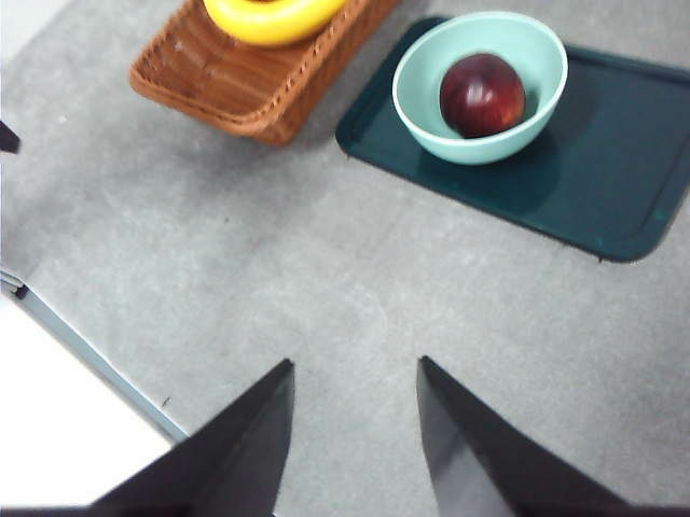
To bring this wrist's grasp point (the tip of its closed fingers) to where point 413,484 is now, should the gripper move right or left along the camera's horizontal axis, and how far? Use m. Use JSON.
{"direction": "right", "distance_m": 0.036}

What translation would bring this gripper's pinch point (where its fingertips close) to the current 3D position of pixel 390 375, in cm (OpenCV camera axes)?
(2.4, 5.1, 20.8)

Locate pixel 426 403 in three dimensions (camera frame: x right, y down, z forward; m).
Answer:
(0.016, 0.032, 0.107)

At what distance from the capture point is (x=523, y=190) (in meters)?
0.360

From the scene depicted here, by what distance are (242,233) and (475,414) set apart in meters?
0.356

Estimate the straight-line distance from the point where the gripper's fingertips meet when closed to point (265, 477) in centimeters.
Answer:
3.6

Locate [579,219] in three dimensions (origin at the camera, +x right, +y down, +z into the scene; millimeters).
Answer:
(156, -26, 337)

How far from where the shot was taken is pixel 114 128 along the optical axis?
21.06 inches

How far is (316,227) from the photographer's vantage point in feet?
1.319

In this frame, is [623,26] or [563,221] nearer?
[563,221]

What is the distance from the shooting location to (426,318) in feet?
1.121

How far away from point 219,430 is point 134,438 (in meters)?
0.330

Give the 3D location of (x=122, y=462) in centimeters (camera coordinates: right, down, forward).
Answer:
(-17.0, 15.2, 36.0)

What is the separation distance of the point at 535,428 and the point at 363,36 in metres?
0.375

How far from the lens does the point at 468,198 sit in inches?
14.43

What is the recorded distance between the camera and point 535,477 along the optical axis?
71 mm

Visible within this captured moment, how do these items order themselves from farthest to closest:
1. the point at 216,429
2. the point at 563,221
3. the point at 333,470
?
the point at 563,221
the point at 333,470
the point at 216,429

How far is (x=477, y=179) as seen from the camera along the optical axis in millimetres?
375

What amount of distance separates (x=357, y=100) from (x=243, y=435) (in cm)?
40.1

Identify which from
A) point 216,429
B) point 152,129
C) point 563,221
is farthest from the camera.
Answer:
point 152,129

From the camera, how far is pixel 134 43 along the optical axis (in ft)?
1.958

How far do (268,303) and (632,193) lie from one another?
0.274 meters

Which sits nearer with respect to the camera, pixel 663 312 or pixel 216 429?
pixel 216 429

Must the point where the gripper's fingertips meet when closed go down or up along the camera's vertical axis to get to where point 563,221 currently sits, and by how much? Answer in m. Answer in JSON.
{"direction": "up", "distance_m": 0.055}

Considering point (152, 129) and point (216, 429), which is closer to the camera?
point (216, 429)

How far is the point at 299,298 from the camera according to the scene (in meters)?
0.377

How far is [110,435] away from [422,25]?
444 millimetres
